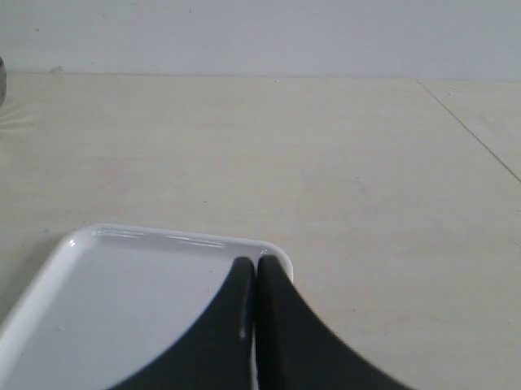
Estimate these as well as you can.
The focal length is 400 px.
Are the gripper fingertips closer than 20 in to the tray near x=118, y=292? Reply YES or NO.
YES

